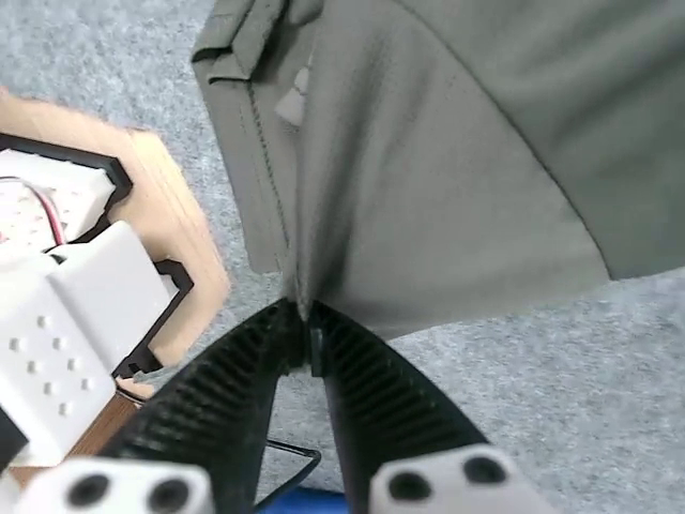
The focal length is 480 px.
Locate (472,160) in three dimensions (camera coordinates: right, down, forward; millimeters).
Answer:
(45, -30, 161)

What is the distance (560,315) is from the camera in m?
0.20

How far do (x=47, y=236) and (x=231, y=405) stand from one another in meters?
0.16

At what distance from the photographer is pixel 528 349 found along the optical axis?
0.680ft

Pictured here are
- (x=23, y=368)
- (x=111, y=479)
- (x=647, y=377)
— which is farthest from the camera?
(x=647, y=377)

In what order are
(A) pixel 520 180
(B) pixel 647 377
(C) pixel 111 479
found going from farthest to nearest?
(B) pixel 647 377 → (A) pixel 520 180 → (C) pixel 111 479

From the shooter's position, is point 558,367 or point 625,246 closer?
point 625,246

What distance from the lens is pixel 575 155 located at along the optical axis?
0.509ft

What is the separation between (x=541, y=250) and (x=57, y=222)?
7.50 inches

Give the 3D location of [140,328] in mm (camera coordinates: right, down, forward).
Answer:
(-73, 29, 182)

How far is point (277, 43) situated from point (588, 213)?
0.391 feet

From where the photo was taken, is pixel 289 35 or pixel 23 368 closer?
pixel 23 368

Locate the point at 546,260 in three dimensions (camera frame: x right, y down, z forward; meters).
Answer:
(0.073, 0.004, 0.169)

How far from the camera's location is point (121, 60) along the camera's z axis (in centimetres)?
18.3

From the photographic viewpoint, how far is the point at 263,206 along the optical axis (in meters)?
0.20

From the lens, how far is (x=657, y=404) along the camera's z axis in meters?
0.21

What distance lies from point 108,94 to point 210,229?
65 mm

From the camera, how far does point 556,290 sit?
0.572 feet

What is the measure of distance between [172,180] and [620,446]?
0.23 m

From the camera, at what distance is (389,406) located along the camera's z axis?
9.5cm

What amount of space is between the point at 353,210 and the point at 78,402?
0.346 feet

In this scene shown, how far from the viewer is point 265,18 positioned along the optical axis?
162mm

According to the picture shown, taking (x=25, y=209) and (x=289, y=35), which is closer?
(x=289, y=35)
